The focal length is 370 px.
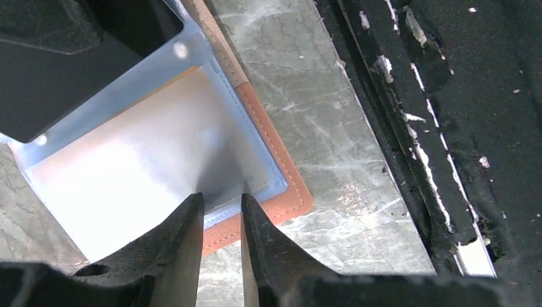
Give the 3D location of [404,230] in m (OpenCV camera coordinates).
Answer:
(0.054, 0.032, 0.157)

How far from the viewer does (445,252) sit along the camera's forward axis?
15.9 centimetres

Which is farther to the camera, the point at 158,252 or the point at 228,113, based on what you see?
the point at 228,113

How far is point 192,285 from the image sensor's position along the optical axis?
0.111 meters

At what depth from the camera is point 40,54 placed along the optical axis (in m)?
0.116

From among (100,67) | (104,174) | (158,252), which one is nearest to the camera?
(158,252)

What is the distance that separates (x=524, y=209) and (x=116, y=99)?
159 mm

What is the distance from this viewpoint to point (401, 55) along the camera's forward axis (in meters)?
0.132

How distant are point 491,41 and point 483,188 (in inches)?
2.11

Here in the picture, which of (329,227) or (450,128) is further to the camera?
(329,227)

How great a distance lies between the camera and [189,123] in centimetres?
14.0

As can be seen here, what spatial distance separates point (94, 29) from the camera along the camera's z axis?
0.103 m

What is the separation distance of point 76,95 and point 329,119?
0.310 feet

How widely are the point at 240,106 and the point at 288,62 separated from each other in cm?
2.4

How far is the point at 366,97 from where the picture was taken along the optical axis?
0.457ft

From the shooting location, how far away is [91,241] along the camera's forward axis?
15.6 centimetres

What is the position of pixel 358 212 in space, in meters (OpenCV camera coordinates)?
(0.035, 0.024, 0.156)

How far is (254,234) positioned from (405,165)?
76 millimetres

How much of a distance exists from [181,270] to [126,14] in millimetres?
84

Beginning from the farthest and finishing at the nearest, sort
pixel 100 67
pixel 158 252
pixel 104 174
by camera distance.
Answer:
pixel 104 174, pixel 100 67, pixel 158 252

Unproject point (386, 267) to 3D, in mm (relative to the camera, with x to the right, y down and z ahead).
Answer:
(49, 49, 164)

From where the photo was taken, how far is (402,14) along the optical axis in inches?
5.02
